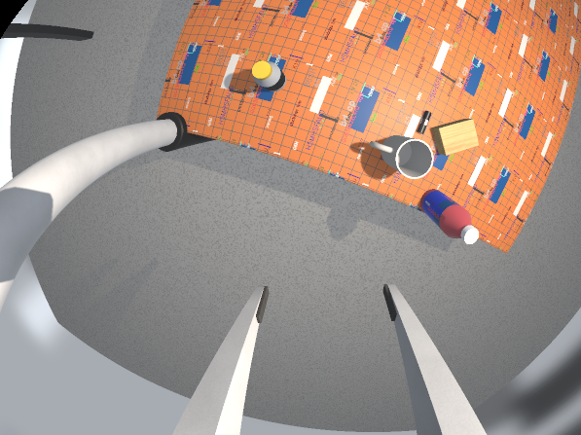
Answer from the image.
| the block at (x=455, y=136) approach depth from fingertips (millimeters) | 330 |
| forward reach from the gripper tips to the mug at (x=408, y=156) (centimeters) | 36.1 |
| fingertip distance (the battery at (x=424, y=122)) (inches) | 16.6 |
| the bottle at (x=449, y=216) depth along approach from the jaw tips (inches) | 9.3 |
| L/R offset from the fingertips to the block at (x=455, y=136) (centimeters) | right 26.5 |
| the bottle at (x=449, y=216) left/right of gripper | right |
